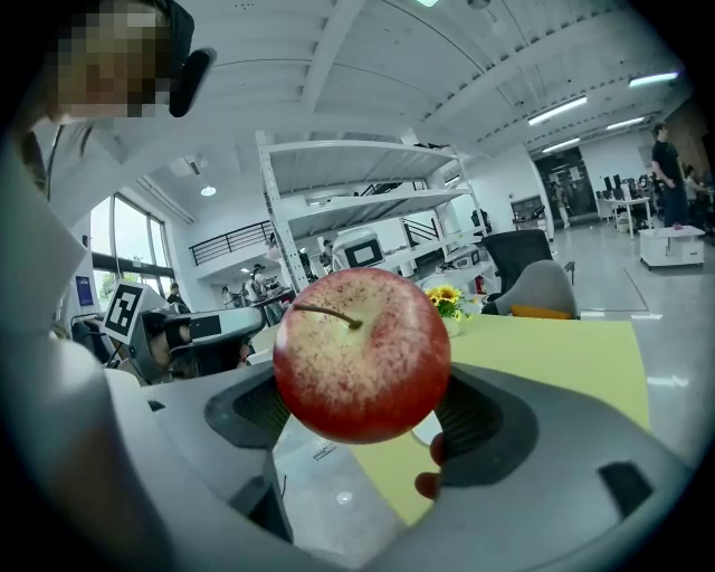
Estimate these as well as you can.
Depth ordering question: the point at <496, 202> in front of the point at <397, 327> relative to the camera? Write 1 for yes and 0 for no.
0
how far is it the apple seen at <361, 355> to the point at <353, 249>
approximately 1019 mm
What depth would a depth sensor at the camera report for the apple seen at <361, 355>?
approximately 59 mm
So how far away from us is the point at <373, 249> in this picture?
approximately 1085 mm
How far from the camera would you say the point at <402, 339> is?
approximately 61 mm
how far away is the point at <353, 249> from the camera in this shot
approximately 1052 mm
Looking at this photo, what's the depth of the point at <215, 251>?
approximately 5193 mm
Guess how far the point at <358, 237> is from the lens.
approximately 1059 mm
